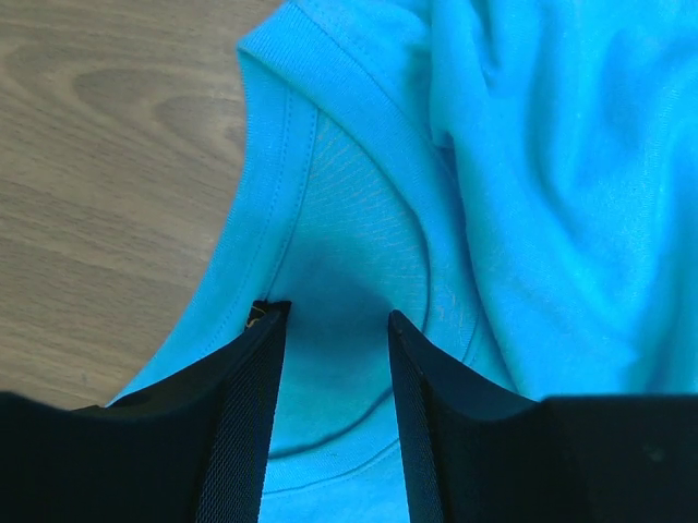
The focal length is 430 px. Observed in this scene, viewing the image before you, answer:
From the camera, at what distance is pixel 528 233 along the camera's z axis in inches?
5.46

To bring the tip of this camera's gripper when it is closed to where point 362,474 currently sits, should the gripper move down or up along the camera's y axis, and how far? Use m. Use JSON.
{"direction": "down", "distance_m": 0.066}

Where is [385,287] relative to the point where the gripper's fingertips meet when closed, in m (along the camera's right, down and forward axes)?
(0.018, -0.012, 0.002)

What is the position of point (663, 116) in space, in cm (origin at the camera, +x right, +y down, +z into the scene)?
(9.7, -4.7, 13.1)

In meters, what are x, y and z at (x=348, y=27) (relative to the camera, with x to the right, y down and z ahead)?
(-0.001, -0.071, 0.126)

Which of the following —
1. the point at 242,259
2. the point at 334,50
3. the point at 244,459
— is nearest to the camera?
the point at 244,459

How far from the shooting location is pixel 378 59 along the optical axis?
12.9cm

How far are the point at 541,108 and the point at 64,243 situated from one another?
166 millimetres

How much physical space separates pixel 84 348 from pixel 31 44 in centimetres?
10.3

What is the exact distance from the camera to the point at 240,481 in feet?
0.28

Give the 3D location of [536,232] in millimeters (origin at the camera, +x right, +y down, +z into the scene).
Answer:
(61, -11, 140)

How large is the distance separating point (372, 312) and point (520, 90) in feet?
0.29

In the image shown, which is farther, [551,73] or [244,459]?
[551,73]

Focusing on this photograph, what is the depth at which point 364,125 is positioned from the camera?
0.14 metres

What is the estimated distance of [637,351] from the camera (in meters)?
0.16

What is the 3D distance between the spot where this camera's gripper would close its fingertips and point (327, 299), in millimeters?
8

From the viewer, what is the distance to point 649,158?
13.5 cm

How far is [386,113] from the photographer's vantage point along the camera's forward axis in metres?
0.13

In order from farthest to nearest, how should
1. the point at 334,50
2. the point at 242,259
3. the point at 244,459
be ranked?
the point at 242,259 > the point at 334,50 > the point at 244,459

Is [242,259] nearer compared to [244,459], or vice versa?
[244,459]

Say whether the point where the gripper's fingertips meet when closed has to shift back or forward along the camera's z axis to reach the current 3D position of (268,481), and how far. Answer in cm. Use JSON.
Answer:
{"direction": "forward", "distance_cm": 2.5}

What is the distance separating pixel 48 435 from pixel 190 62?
0.401 feet

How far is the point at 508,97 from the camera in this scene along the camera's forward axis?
0.434 feet

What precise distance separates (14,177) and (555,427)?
17.4 cm

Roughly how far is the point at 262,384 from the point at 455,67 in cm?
10.4

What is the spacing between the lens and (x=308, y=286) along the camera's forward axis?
0.15 metres
